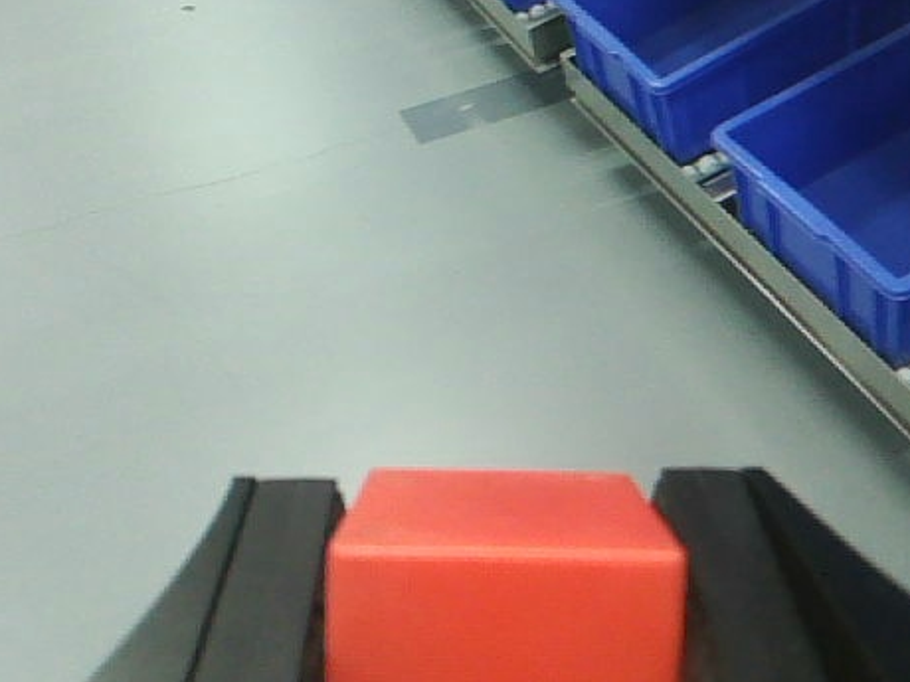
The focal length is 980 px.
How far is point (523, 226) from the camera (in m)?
1.661
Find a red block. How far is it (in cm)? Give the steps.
Pixel: (507, 605)
Opposite edges: (327, 626), (681, 626)
Size in pixels = 681 - 327 = 354 px
True size ≈ 3.1 cm
Distance = focal length · true size / size in pixels = 980 · 3.1 / 354 = 8.6 cm
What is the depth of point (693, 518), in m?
0.099
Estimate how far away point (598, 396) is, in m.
1.378
